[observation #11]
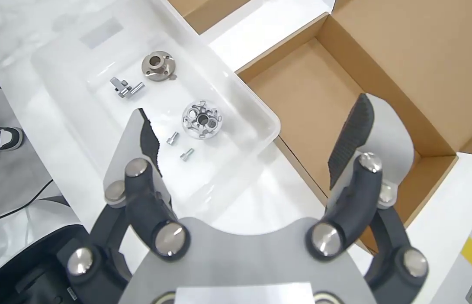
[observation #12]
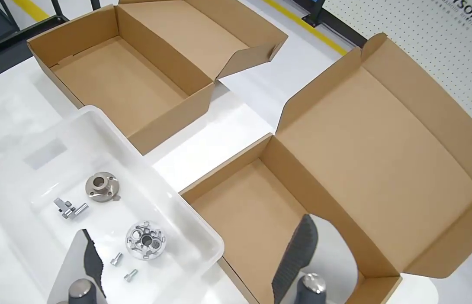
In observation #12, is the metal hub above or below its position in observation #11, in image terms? Below
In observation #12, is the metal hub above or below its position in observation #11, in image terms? Below
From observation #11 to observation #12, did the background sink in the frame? Yes
